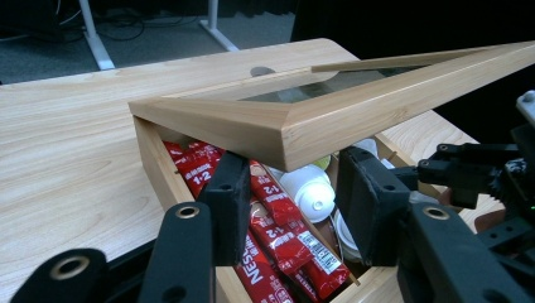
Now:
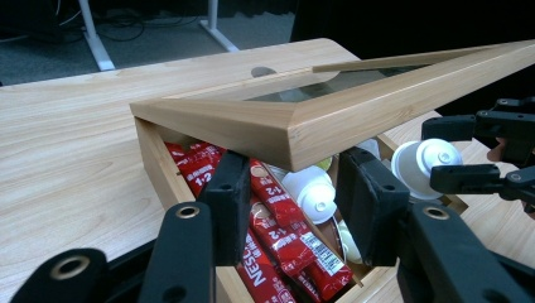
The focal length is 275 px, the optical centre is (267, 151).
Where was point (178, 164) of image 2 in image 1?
[176, 163]
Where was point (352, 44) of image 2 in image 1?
[352, 44]
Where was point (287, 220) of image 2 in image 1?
[284, 219]
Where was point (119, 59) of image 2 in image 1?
[119, 59]
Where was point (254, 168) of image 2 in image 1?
[252, 167]
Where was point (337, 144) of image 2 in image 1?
[331, 145]
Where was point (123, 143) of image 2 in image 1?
[122, 142]
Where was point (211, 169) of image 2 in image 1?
[209, 168]
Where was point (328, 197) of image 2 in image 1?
[327, 196]
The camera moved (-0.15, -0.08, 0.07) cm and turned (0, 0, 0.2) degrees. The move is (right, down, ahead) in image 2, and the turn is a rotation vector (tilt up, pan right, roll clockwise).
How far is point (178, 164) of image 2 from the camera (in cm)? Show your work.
In image 1: (176, 163)
Lens distortion: small
With the camera's turn undone = (176, 163) rotated by (0, 0, -0.2) degrees = (176, 163)
Parallax in x = 176 - 178 = -2 px, too small to triangulate
Estimated depth: about 22.8 cm
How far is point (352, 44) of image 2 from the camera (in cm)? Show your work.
In image 1: (352, 44)
Lens distortion: small
With the camera's turn undone = (352, 44) rotated by (0, 0, -0.2) degrees = (352, 44)
Parallax in x = 352 - 352 = 0 px, too small to triangulate
Estimated depth: about 118.2 cm
